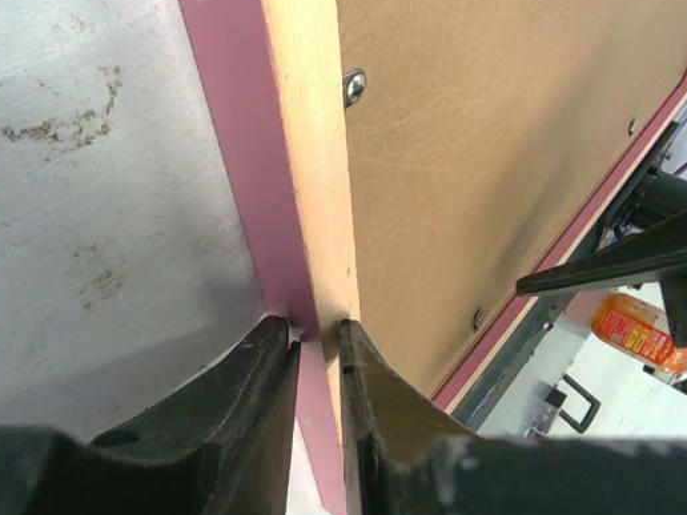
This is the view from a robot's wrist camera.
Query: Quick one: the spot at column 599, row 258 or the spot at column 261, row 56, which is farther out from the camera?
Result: spot at column 599, row 258
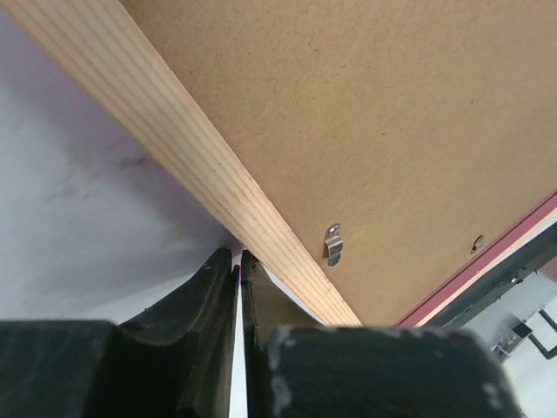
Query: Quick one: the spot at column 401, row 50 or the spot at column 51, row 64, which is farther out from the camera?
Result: spot at column 401, row 50
